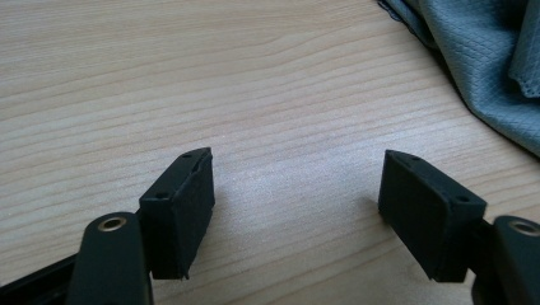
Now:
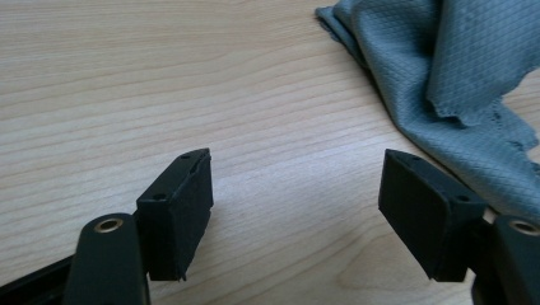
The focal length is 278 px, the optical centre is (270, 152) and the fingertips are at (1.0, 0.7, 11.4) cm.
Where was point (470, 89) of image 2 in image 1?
out of view
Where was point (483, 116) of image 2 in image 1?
out of view
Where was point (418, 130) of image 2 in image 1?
[497, 113]
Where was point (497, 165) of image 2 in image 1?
out of view
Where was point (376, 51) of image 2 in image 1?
[447, 26]
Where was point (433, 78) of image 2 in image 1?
[520, 52]
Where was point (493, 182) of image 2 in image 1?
out of view
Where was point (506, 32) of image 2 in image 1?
out of view
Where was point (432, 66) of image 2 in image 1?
[518, 40]
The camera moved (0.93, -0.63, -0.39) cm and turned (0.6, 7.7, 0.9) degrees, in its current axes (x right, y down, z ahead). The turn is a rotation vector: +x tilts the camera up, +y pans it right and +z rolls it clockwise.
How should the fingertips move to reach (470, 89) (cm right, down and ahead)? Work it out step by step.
Same point in image 1: out of view, so can't triangulate
Estimated depth ~ 13.0 cm
Right of the camera ~ 9.5 cm
Down from the camera ~ -3.0 cm
Offset = (right, down, depth) - fingertips = (9.5, -3.0, 13.0) - (1.0, 0.7, 11.4) = (8.5, -3.7, 1.6) cm
If I closed now, would that point be between the fingertips? no
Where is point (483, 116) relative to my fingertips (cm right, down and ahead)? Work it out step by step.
Same point in image 1: out of view, so can't triangulate
Estimated depth ~ 14.4 cm
Right of the camera ~ 11.2 cm
Down from the camera ~ -1.9 cm
Offset = (right, down, depth) - fingertips = (11.2, -1.9, 14.4) - (1.0, 0.7, 11.4) = (10.2, -2.6, 3.0) cm
If I closed now, would that point be between the fingertips? no
